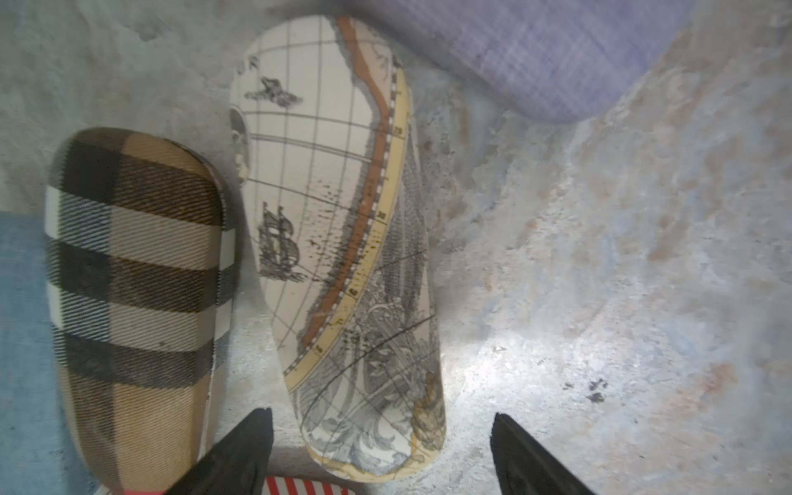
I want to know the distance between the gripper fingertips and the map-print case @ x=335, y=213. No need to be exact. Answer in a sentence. The Euclidean distance from the gripper fingertips to the map-print case @ x=335, y=213 is 0.07 meters.
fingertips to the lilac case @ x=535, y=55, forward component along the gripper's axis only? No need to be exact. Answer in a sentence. Looking down the gripper's axis, the fingertips are behind the lilac case @ x=535, y=55 by 0.04 meters.
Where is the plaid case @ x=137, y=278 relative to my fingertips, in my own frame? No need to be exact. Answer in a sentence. The move that takes the tool tip to the plaid case @ x=137, y=278, in its own frame, is 0.09 meters left, 0.04 meters up and 0.02 meters forward.
